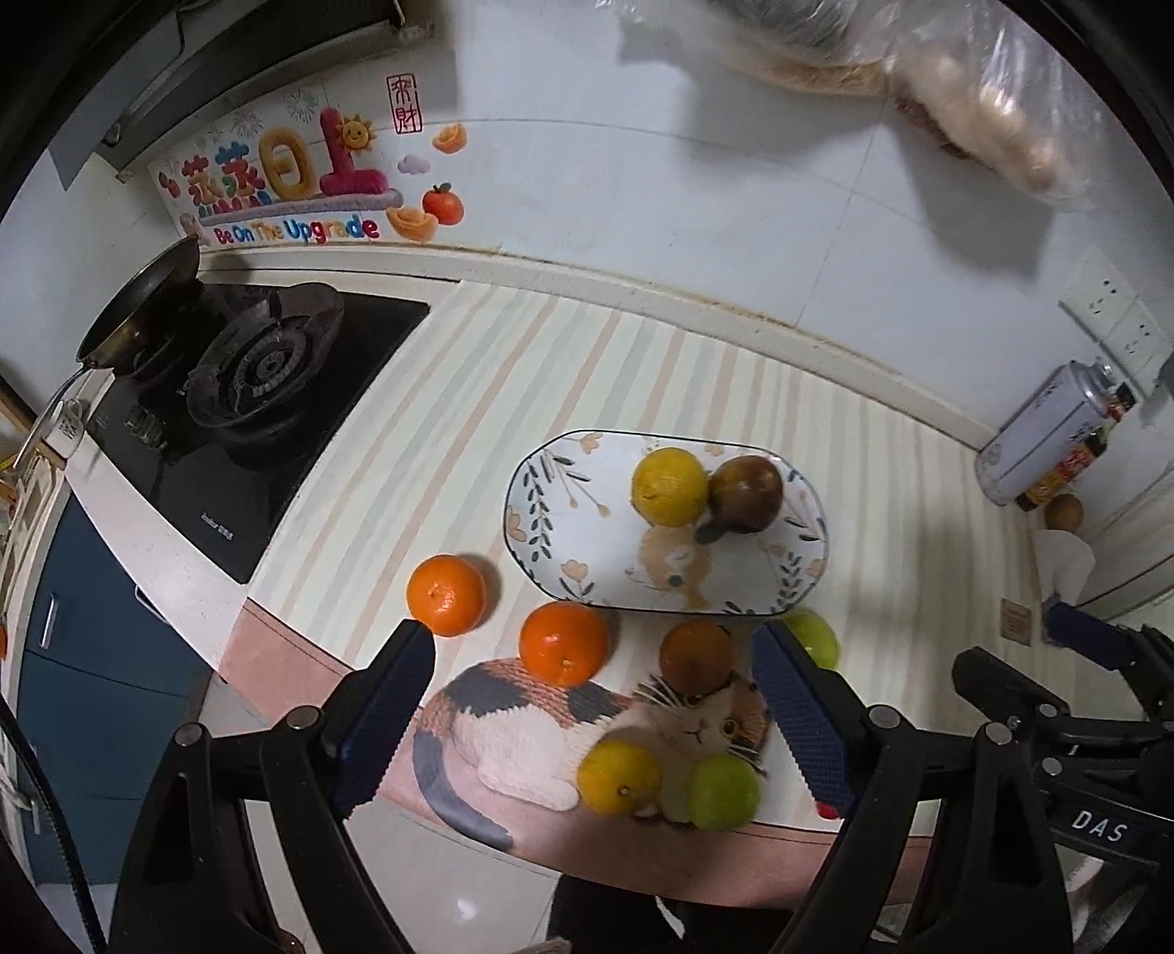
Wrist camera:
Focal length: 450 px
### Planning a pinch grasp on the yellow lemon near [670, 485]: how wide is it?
Approximately 6.0 centimeters.

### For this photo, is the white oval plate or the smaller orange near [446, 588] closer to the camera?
The smaller orange.

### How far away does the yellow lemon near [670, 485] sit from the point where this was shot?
Approximately 34.0 centimeters.

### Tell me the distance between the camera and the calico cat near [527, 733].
Approximately 31.1 centimeters.

